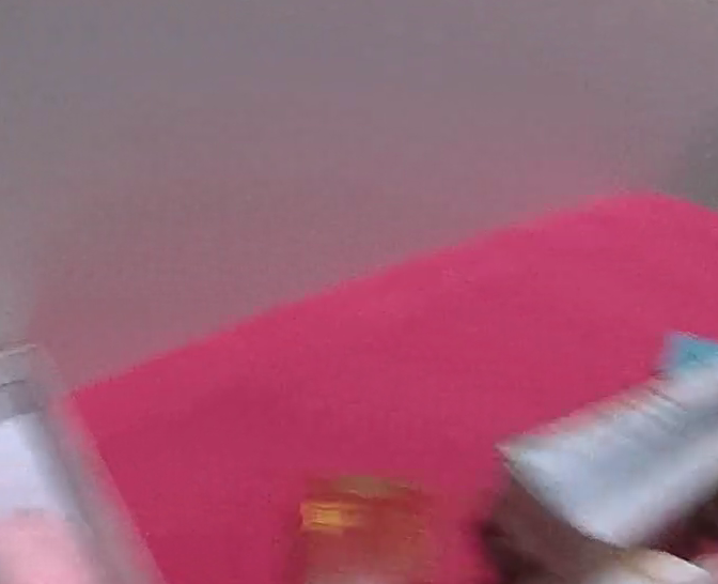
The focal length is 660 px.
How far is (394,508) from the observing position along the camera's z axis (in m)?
0.254

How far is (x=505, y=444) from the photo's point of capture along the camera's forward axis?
1.047ft

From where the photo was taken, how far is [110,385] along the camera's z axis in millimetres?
382

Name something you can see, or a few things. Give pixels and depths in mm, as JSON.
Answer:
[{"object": "white board", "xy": [305, 142], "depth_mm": 424}]

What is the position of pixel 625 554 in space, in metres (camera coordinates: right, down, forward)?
(0.080, 0.078, 0.176)

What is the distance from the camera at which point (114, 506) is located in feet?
0.958

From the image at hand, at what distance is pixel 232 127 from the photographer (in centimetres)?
39.1

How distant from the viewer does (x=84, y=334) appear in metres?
0.375

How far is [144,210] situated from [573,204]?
40.4 centimetres

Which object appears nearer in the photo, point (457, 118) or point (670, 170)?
point (457, 118)

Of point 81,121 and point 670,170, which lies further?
point 670,170

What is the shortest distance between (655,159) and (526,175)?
0.709 ft

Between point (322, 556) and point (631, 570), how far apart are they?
0.116 meters

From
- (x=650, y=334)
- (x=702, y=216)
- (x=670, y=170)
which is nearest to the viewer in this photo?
(x=650, y=334)

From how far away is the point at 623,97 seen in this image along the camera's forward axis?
59.8 centimetres

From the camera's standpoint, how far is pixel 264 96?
0.395m

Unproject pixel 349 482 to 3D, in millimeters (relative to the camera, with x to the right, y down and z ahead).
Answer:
(-5, 79, 268)

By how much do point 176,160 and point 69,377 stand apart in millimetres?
142
